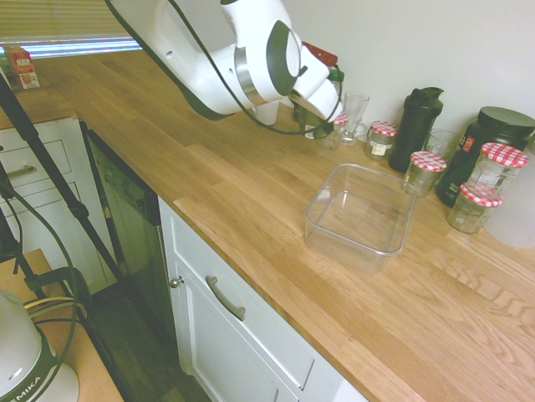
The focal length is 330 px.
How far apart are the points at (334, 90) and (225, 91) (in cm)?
19.8
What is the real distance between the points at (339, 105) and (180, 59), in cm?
28.6
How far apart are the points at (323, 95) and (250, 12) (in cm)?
18.0
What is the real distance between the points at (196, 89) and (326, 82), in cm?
21.9
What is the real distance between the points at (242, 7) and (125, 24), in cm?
15.8
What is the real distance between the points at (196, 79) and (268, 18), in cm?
12.9
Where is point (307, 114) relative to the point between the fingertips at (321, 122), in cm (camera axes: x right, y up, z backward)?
-3.1, 2.1, -0.9
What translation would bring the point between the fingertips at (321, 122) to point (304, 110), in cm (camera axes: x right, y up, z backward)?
-3.8, 2.6, 0.3
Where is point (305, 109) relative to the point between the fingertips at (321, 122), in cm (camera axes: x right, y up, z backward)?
-3.6, 2.9, 0.4
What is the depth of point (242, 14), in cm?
44.5
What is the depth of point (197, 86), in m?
0.477
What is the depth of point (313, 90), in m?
0.541
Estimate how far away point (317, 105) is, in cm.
56.0
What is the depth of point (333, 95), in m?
0.563
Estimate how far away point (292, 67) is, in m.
0.459
